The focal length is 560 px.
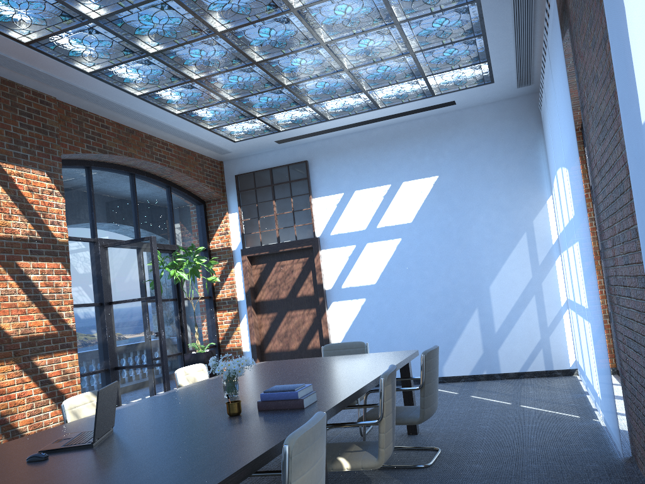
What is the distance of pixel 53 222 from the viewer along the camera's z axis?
19.6 feet

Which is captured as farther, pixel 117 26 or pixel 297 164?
pixel 297 164

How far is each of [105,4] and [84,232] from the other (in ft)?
10.6

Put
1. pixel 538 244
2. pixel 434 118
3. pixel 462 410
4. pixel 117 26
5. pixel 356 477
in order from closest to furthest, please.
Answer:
1. pixel 356 477
2. pixel 117 26
3. pixel 462 410
4. pixel 538 244
5. pixel 434 118

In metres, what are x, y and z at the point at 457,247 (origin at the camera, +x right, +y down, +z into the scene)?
(2.00, -0.24, 8.27)

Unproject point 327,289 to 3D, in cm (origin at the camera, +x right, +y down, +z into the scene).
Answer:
(9, 41, 895)

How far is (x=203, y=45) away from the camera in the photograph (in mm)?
5439

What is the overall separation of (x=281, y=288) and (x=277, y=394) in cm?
607

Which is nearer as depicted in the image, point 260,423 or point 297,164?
point 260,423

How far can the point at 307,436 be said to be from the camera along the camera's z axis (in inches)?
86.2

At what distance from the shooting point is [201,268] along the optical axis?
28.0 feet

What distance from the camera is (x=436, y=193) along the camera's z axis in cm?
838

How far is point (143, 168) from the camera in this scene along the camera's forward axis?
318 inches

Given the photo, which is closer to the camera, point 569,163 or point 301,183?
point 569,163

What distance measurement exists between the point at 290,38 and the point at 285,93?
142 centimetres

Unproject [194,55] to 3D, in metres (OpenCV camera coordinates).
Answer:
(-1.29, -2.11, 5.64)

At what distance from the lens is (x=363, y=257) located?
876 centimetres

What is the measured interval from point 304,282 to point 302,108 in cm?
290

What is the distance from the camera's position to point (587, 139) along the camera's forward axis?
420cm

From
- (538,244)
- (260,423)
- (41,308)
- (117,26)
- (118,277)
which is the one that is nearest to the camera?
(260,423)

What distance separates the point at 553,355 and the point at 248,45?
570 cm

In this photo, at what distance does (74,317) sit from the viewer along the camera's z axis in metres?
6.70

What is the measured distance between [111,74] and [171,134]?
2.04 metres
